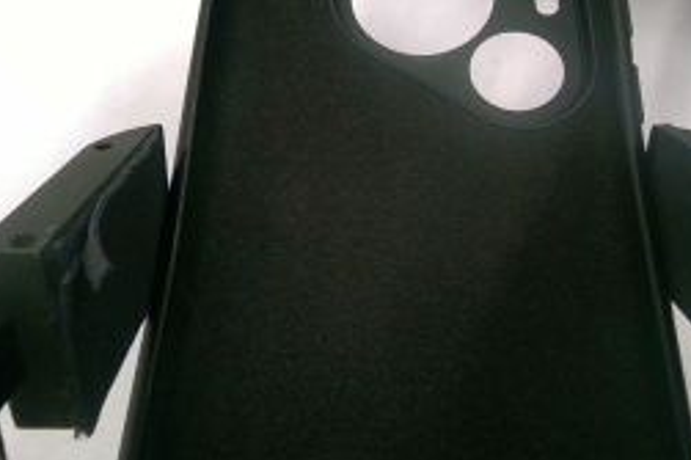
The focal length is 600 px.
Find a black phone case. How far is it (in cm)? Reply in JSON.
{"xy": [417, 329], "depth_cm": 8.5}
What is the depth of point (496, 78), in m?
0.192
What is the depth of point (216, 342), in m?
0.086
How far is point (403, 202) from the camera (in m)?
0.093
